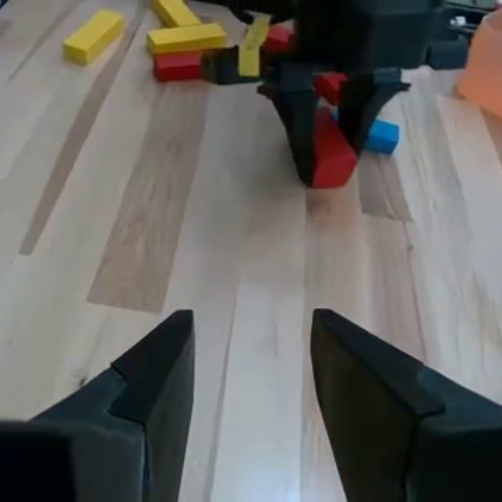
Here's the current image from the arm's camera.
Q1. If the gripper drifted off the red block @ (335,155) and ended up over the yellow block @ (198,36), which way did it drift, left or right?
A1. left

Q2. Would light from a torch held at the yellow block @ (198,36) have to travel left or right across the picture to reach the red block @ (335,155)?
A2. right

